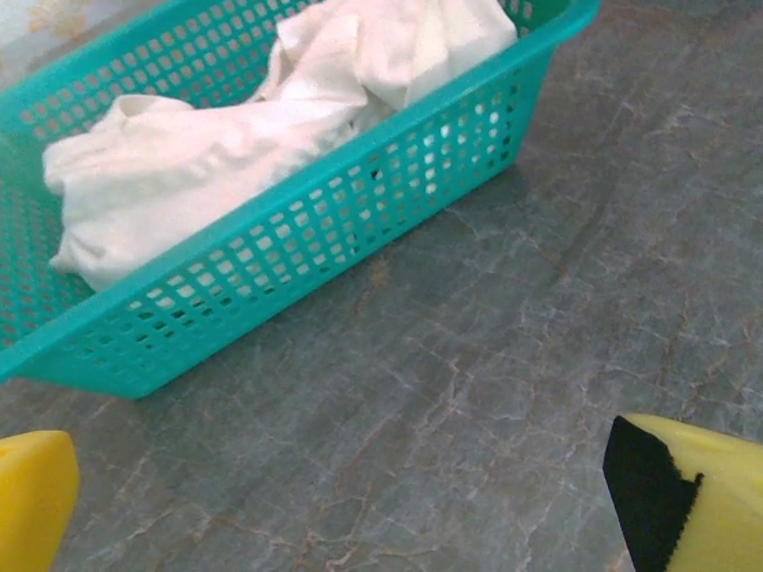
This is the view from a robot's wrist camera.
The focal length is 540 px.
Is the gripper more to the left than the basket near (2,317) is?
A) Yes B) No
=> B
For alignment with the white cloth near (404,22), how should the TCP move sideways and vertically in the tool frame?
A) left: 1.2 inches / up: 2.2 inches B) left: 1.2 inches / down: 2.2 inches C) right: 1.2 inches / down: 2.2 inches D) right: 1.2 inches / up: 2.2 inches
=> D
What distance separates the white cloth from the camera?
A) 69.7 inches B) 10.5 inches C) 19.7 inches D) 37.1 inches
=> B
How far forward is the basket, measured from the fingertips along where the gripper points?
A) 3.8 inches B) 6.0 inches C) 15.1 inches D) 9.5 inches
=> B
